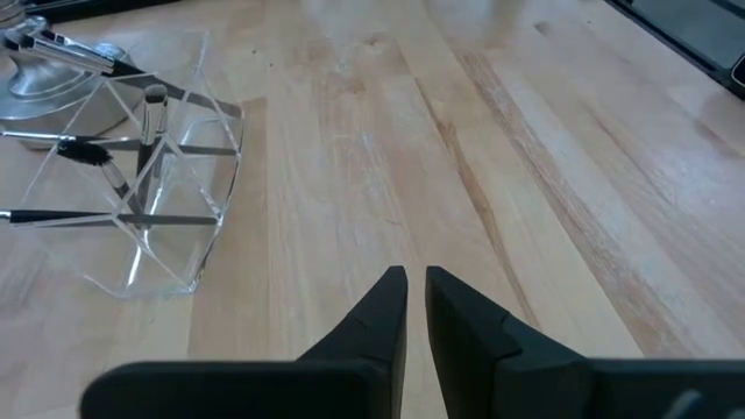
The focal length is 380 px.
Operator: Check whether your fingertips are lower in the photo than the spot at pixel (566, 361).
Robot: No.
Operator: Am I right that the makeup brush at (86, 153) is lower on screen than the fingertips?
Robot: No.
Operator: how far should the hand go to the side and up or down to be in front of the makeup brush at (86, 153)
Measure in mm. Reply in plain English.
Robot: For a straight-on approach to the makeup brush at (86, 153), shift the end effector 117 mm left and 29 mm up.
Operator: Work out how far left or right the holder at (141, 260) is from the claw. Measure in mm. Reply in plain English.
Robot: In the left-right direction, the holder is displaced from the claw by 170 mm left.
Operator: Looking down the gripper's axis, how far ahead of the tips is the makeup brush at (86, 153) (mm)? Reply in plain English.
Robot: Counting only the direction the gripper points, the makeup brush at (86, 153) is ahead of the jaw tips by 40 mm.
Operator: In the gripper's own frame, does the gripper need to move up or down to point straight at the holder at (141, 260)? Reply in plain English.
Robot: In the tool frame, the vertical direction toward the holder at (141, 260) is down.
